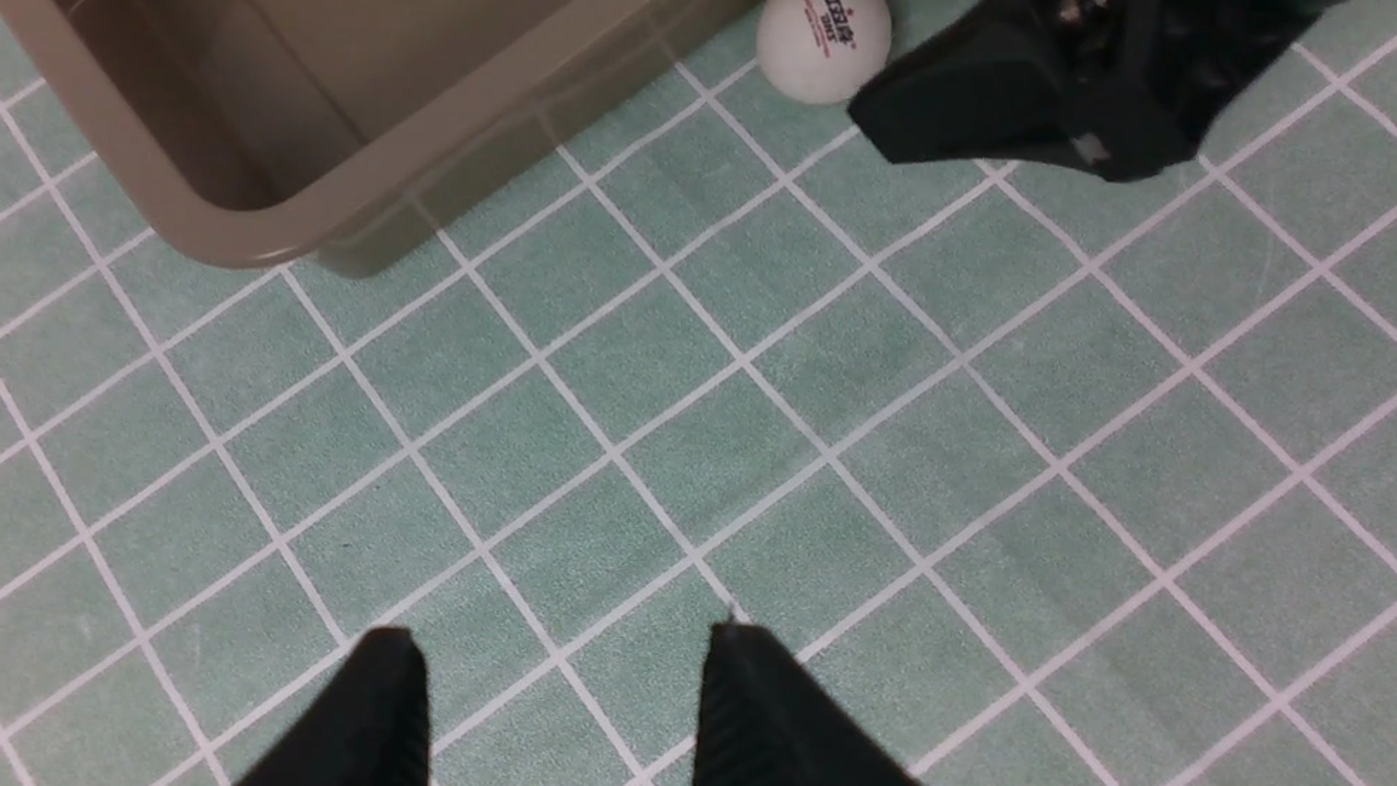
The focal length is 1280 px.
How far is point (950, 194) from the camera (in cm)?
39.4
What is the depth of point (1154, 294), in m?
0.374
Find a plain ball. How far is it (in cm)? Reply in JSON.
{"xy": [828, 24], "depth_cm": 39.2}
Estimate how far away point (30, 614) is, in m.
0.391
